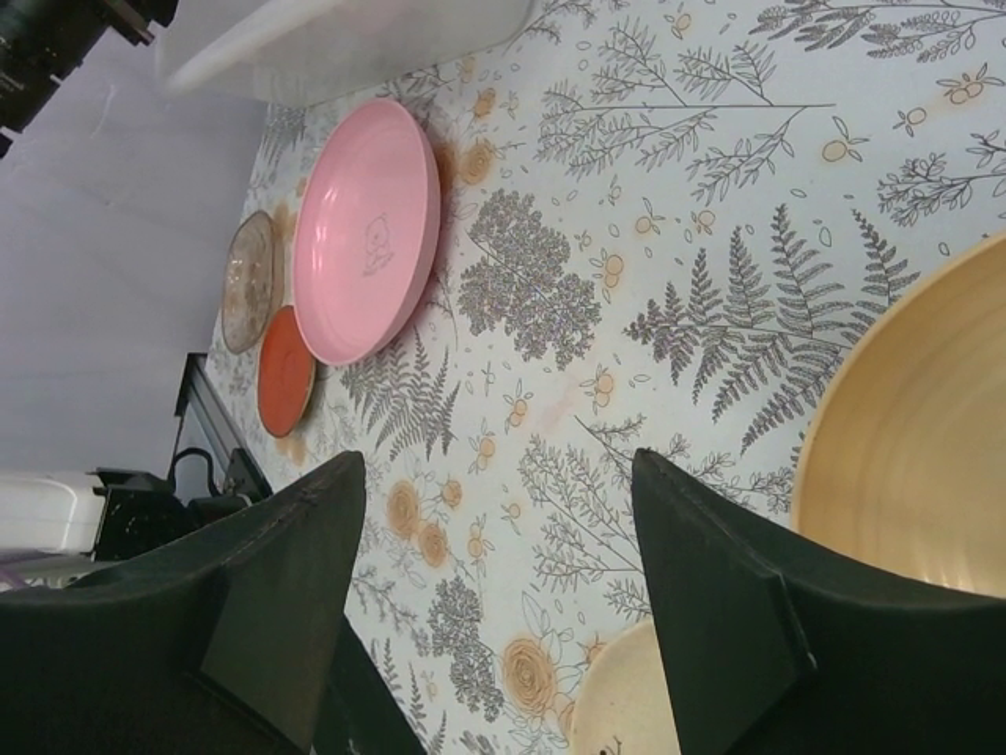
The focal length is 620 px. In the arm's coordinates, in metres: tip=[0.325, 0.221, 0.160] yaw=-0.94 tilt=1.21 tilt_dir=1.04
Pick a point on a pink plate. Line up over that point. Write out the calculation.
Pink plate: at (368, 227)
Where the gripper would land: (767, 472)
Gap right in the picture ≈ -0.300 m
Gap up in the picture ≈ 0.195 m
Picture right, in the arm's axes = (cos(yaw), sin(yaw)) = (cos(-0.94), sin(-0.94)) = (0.590, -0.808)
Picture up, in the arm's axes = (-sin(yaw), cos(yaw)) = (0.808, 0.590)
Move = gap right × picture right + gap up × picture up = -0.300 × (0.590, -0.808) + 0.195 × (0.808, 0.590) = (-0.019, 0.357) m
Target = tip + move = (0.325, 0.221) + (-0.019, 0.357) = (0.306, 0.578) m
Length of the move = √((-0.019)² + 0.357²) = 0.358 m
Lined up before moving (within 0.02 m)? 0.358 ≥ 0.02, so no
